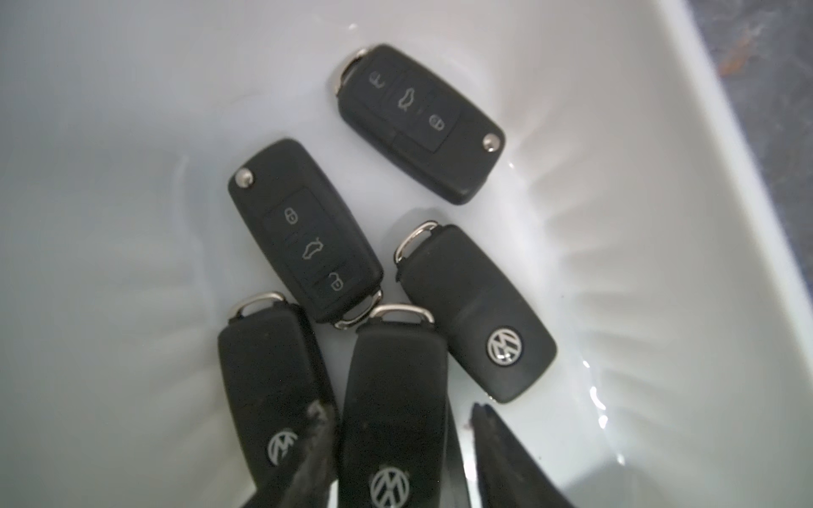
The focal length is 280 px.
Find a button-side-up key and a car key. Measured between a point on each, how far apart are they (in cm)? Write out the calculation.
Button-side-up key: at (304, 228), depth ≈ 10.1 cm
Car key: at (391, 386), depth ≈ 9.1 cm
Difference across the image ≈ 5.8 cm
Depth difference = 10.1 - 9.1 = 1.0 cm
Straight-line distance = sqrt(difference across the image^2 + depth difference^2) = sqrt(5.8^2 + 1.0^2) = 5.9 cm
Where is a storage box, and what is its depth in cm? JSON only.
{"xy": [705, 186], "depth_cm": 6.5}
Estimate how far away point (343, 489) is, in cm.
8.6
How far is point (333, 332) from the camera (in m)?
0.115
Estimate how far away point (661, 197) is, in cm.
7.5
